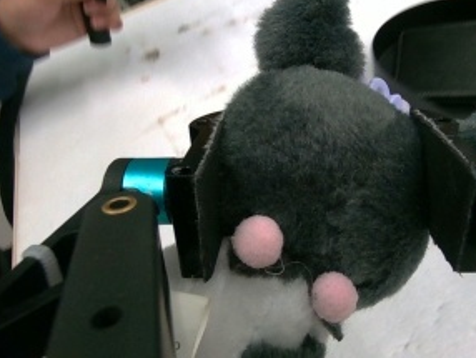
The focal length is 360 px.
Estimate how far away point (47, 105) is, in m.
0.445
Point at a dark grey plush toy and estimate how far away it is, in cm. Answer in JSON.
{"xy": [323, 182], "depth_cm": 9.2}
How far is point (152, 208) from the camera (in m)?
0.072
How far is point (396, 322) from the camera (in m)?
0.186
